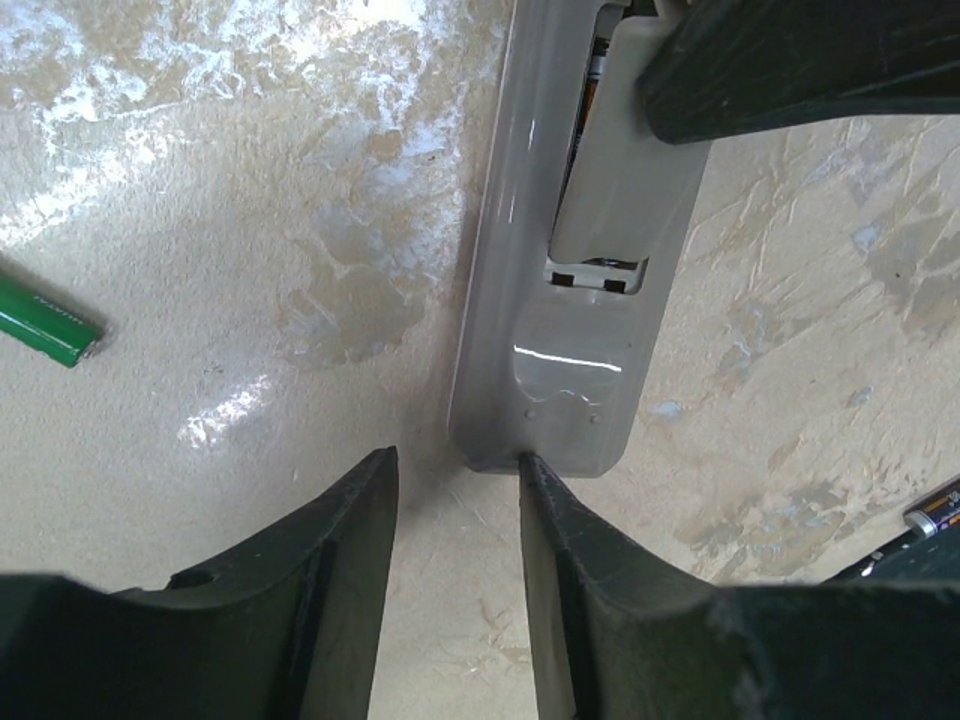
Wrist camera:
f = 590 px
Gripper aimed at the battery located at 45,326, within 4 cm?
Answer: nope
